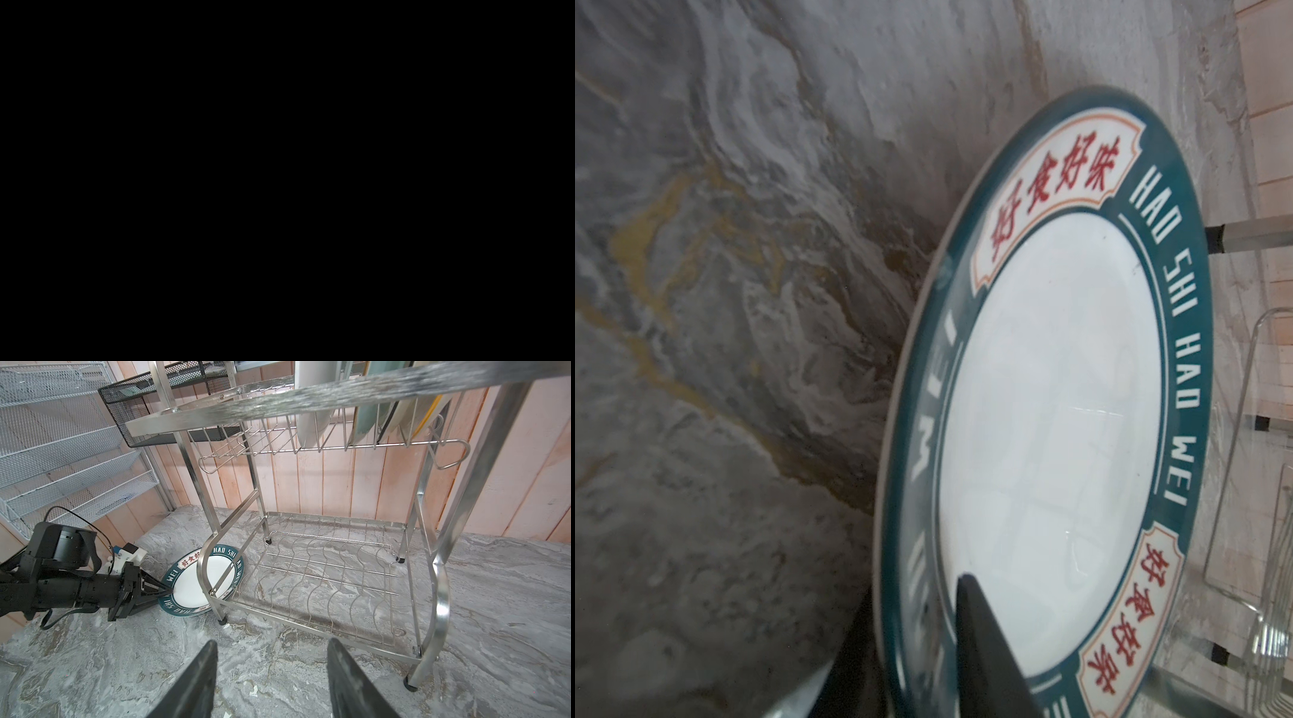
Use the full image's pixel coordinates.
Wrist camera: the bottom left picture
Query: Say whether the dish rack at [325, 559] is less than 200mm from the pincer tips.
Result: no
